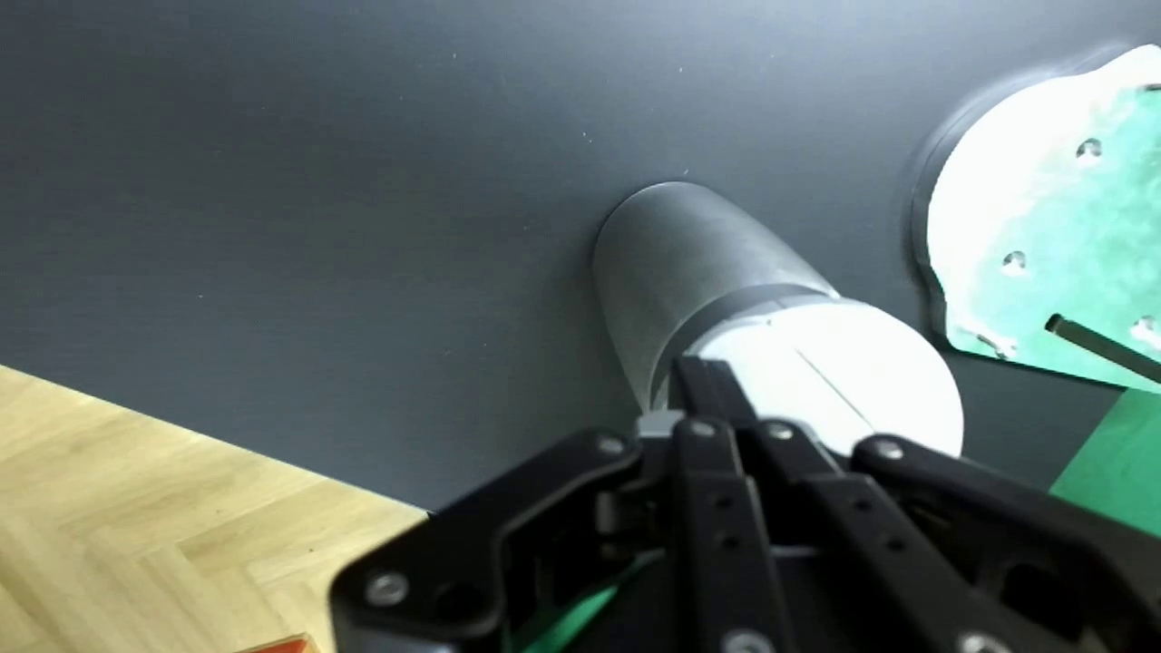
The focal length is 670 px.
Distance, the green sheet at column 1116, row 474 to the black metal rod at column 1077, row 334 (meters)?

0.19

